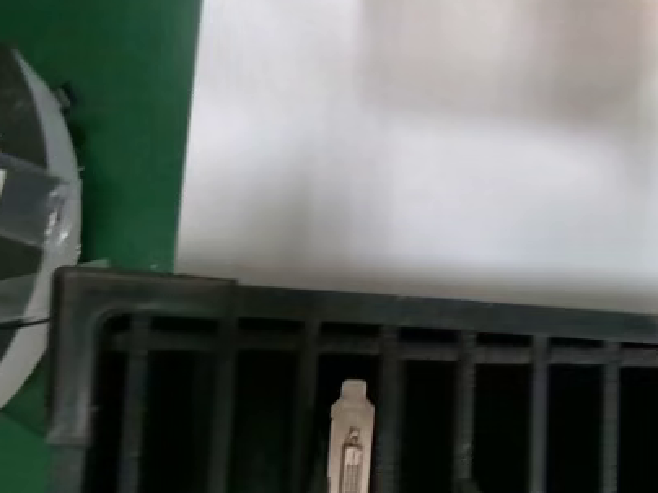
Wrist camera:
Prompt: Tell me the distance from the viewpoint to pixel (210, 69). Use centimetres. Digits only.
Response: 42.2

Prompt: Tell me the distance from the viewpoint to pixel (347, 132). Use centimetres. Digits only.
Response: 42.9

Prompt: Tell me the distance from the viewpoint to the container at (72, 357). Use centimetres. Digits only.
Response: 25.8

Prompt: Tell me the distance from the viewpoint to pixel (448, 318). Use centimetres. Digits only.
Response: 29.6

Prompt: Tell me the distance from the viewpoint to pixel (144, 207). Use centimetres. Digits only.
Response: 99.4

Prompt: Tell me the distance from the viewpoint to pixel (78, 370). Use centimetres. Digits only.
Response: 25.8

